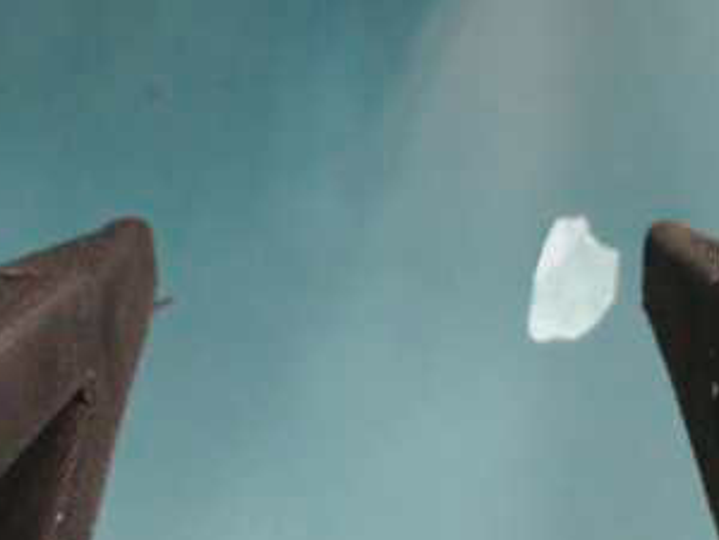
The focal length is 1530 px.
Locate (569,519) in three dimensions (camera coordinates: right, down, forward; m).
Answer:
(0.030, 0.036, 0.219)

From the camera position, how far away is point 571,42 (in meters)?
0.228

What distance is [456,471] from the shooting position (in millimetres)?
220

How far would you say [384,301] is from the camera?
0.223 metres

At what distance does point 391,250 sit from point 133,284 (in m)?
0.073

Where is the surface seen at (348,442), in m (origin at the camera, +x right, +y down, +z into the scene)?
(-0.001, 0.025, 0.221)

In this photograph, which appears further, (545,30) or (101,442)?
(545,30)

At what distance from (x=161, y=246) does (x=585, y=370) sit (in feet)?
0.212

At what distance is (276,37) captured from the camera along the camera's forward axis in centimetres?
22.8

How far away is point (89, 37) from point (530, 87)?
0.218 ft

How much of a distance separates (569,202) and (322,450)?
5.1cm

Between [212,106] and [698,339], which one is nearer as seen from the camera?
[698,339]

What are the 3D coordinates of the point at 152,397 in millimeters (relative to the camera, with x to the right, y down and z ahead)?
(-30, 18, 222)

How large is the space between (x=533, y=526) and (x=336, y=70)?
0.073 meters

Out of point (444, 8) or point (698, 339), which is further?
point (444, 8)

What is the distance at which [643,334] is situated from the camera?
8.74 inches

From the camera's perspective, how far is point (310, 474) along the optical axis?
0.722 feet

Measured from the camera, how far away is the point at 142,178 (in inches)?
8.90

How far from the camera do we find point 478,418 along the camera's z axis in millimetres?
221

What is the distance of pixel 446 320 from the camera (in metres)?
0.223
